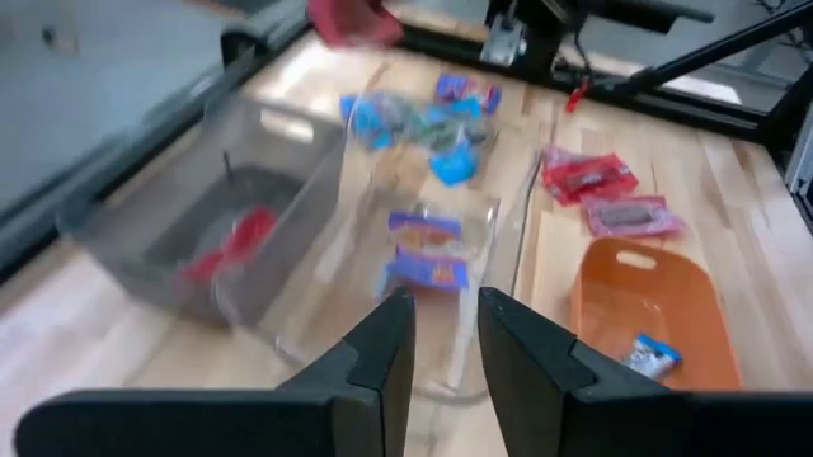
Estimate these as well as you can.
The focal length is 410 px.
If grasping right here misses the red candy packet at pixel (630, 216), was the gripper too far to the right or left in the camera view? left
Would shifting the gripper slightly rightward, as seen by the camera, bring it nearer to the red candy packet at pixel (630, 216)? yes
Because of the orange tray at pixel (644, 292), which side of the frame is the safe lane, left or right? left
